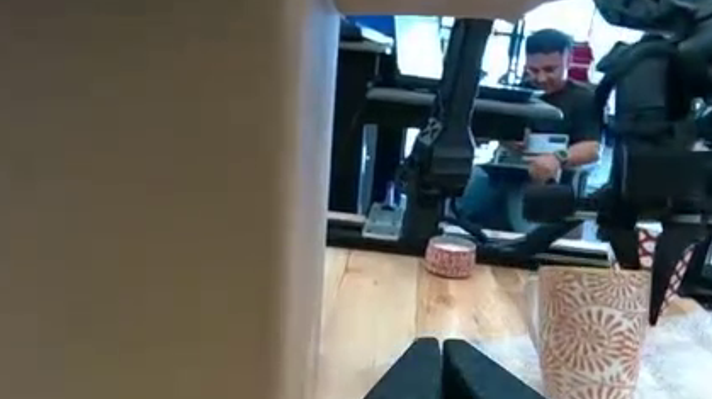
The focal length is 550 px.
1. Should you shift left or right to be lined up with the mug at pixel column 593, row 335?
right
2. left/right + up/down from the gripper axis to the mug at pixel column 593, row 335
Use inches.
right 5.2 inches, down 4.9 inches
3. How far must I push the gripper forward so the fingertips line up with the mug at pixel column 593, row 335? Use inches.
10.4 inches
